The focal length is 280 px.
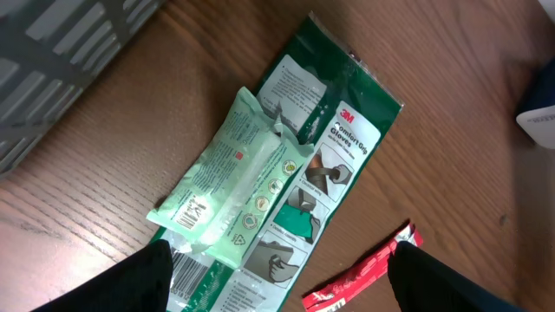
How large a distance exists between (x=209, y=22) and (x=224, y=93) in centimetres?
6.1

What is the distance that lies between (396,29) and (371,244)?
238 mm

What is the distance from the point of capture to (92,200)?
22.0 cm

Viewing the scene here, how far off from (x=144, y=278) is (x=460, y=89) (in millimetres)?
384

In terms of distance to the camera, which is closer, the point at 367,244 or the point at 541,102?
the point at 367,244

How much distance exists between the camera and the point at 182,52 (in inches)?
9.26

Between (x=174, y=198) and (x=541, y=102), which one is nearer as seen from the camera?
(x=174, y=198)

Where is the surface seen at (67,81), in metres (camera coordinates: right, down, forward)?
(-0.117, -0.041, 0.153)

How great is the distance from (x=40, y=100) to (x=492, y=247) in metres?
0.492

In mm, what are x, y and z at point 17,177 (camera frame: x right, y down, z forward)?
(-192, 15, 204)

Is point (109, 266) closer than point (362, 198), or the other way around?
point (109, 266)

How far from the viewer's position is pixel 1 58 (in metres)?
0.099

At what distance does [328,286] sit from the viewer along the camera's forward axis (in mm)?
288

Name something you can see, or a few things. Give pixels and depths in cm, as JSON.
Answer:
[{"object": "red sachet", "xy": [364, 277], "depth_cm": 29.4}, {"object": "pale green pack", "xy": [238, 169], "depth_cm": 21.9}]

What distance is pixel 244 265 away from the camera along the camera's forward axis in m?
0.247

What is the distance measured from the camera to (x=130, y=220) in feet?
0.754

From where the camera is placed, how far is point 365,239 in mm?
306

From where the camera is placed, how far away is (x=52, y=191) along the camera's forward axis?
0.693 feet
